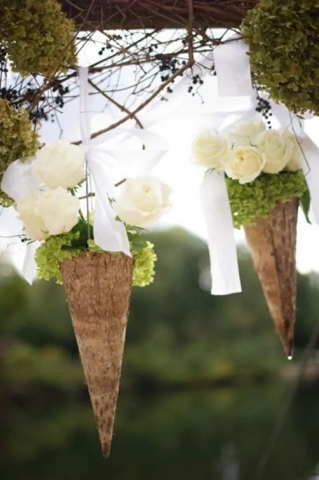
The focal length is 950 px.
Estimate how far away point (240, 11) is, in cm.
117.5
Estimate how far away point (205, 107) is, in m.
1.278
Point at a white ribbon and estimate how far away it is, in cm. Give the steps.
Pixel: (216, 180)
Edges: (218, 294), (233, 42)
Size in pixels = √((233 - 218)² + (294 - 42)²) = 252 px
True size ≈ 32.4 cm
Depth = focal length · true size / size in pixels = 950 · 32.4 / 252 = 122.1 cm
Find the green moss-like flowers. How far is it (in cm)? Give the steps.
Pixel: (59, 254)
Edges: (35, 255), (153, 265)
Size in pixels = √((153 - 35)² + (265 - 255)²) = 118 px
True size ≈ 14.2 cm
Depth = focal length · true size / size in pixels = 950 · 14.2 / 118 = 114.3 cm
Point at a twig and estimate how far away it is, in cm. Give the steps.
Pixel: (142, 104)
Edges: (73, 144), (193, 63)
Size in pixels = √((193 - 73)² + (144 - 63)²) = 145 px
True size ≈ 17.1 cm
Depth = focal length · true size / size in pixels = 950 · 17.1 / 145 = 112.0 cm
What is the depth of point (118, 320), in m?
1.104
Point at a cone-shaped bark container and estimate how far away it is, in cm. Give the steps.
Pixel: (100, 326)
Edges: (96, 254), (106, 456)
Size in pixels = √((106 - 96)² + (456 - 254)²) = 202 px
True size ≈ 23.5 cm
Depth = focal length · true size / size in pixels = 950 · 23.5 / 202 = 110.5 cm
